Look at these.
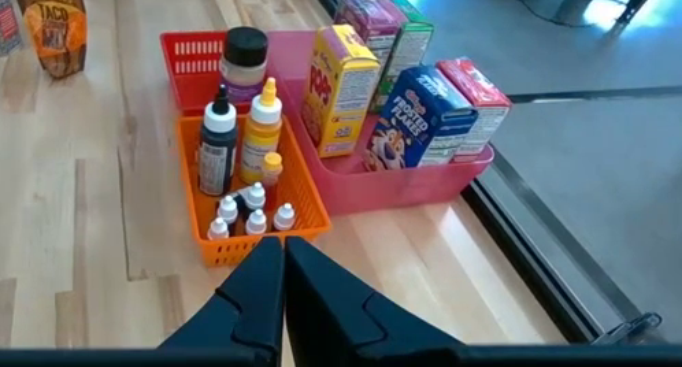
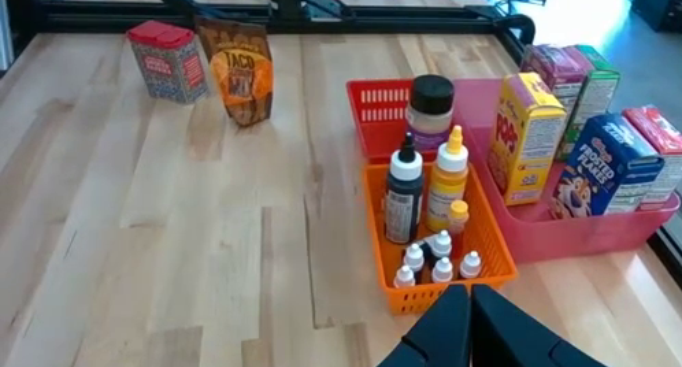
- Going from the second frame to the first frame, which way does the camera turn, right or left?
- Right
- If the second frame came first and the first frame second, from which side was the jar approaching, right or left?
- Right
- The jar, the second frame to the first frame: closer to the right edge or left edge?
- Left edge
